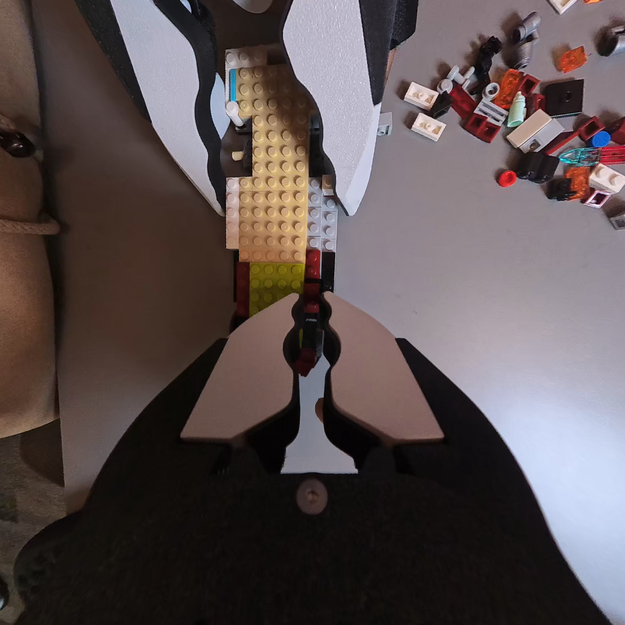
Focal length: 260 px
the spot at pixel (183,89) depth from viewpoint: 0.107 m
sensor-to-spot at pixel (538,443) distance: 0.159 m
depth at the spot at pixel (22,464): 1.193 m
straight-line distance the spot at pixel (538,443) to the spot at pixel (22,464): 1.887 m
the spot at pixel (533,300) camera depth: 0.151 m
